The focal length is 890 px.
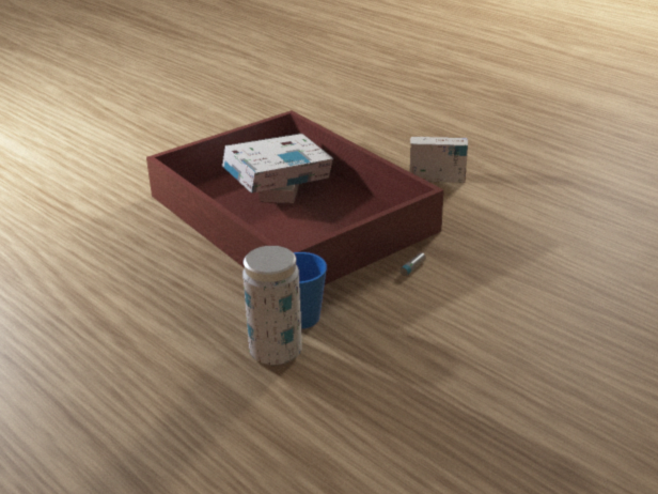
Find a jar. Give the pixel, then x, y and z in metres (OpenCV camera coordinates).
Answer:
(272,305), at (-0.068, 0.071, 1.079)

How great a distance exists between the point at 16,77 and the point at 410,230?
3.658 feet

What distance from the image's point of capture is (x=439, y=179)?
60.75 inches

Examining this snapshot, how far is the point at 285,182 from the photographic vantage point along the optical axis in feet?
4.835

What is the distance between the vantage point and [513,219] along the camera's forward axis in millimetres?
1433

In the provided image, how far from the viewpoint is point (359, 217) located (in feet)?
4.732

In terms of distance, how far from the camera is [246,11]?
7.845ft

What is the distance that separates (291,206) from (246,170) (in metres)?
0.099

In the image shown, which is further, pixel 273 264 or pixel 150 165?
pixel 150 165

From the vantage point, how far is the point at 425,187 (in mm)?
1384

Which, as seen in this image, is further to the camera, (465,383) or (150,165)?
(150,165)

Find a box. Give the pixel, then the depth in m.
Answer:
[439,158], 1.522 m

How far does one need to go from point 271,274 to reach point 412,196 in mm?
428

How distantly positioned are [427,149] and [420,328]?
16.77 inches

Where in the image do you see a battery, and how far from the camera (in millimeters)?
(412, 264), 1304 millimeters

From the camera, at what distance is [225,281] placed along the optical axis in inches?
51.13

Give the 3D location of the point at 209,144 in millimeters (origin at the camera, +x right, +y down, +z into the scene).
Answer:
(-207, -177, 1541)

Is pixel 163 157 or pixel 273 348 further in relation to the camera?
pixel 163 157

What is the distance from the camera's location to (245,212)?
4.804 feet

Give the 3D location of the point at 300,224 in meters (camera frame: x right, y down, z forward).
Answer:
(-0.046, -0.037, 1.429)
